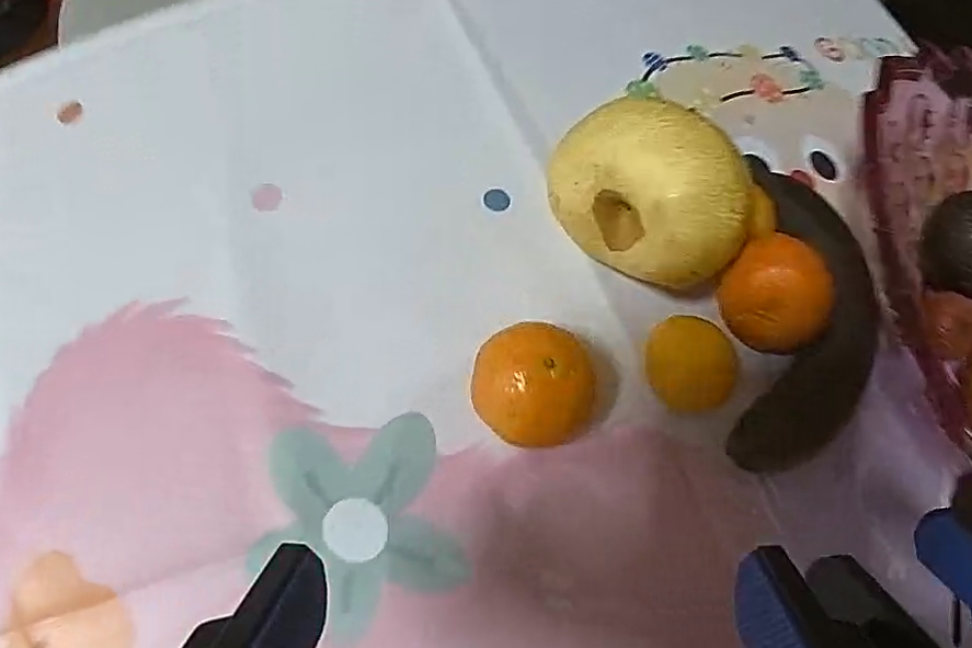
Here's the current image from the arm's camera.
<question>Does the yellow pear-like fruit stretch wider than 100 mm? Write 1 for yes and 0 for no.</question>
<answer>0</answer>
